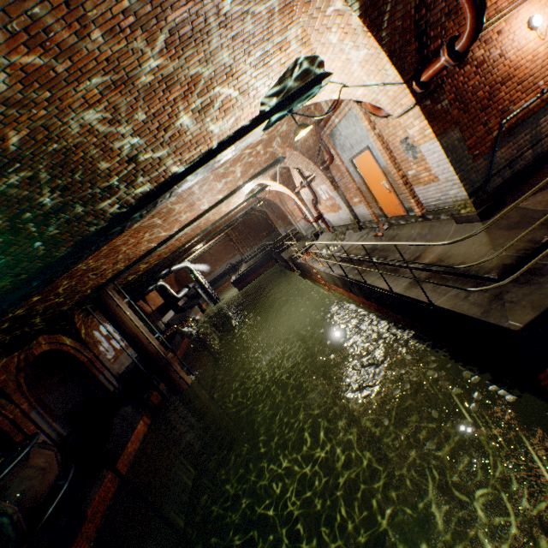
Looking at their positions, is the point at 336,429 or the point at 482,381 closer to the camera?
the point at 482,381

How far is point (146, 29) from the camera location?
237 centimetres

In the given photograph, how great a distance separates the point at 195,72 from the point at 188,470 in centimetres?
1440

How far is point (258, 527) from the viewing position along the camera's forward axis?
921 centimetres

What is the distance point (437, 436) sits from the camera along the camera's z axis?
7676 millimetres

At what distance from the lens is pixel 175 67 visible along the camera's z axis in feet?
9.83

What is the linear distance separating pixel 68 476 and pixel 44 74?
7.37m

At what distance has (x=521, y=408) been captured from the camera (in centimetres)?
438

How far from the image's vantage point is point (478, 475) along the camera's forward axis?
21.0 ft

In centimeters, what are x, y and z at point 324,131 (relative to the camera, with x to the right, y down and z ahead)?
(155, -440, 846)

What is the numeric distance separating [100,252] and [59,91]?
5.85m

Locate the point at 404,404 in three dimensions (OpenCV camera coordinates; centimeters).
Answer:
(438, 438, 920)

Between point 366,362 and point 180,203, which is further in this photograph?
point 366,362

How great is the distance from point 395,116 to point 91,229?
610 centimetres

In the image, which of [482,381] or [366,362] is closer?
[482,381]

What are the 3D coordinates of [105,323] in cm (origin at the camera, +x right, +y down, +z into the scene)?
(-1082, 317, 1762)

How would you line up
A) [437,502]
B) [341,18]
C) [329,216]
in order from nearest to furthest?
[341,18], [437,502], [329,216]

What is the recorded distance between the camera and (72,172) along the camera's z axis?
134 inches

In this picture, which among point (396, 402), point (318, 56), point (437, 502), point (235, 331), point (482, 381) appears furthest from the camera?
point (235, 331)

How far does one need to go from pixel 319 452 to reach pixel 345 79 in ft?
38.5

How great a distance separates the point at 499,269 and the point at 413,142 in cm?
325

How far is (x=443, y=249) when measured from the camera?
5863mm

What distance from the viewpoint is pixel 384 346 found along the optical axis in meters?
10.1
